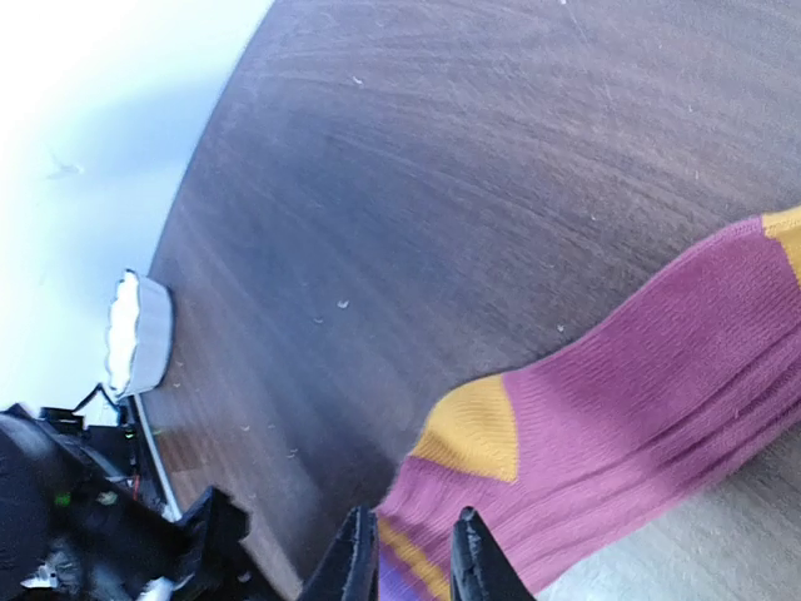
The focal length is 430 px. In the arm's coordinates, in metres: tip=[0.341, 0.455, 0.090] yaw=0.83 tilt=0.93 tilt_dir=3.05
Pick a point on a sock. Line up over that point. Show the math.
Sock: at (571, 447)
Where the gripper would land: (531, 481)
Gap right in the picture ≈ 0.016 m
Gap up in the picture ≈ 0.012 m
Picture right, in the arm's axes = (cos(yaw), sin(yaw)) = (cos(0.83), sin(0.83)) = (0.675, 0.738)
Picture up, in the arm's axes = (-sin(yaw), cos(yaw)) = (-0.738, 0.675)
Move = gap right × picture right + gap up × picture up = 0.016 × (0.675, 0.738) + 0.012 × (-0.738, 0.675) = (0.002, 0.020) m
Target = tip + move = (0.341, 0.455) + (0.002, 0.020) = (0.343, 0.475) m
Length of the move = √(0.002² + 0.020²) = 0.02010 m
Lined up already (within 0.02 m)? 0.02010 ≥ 0.02, so no
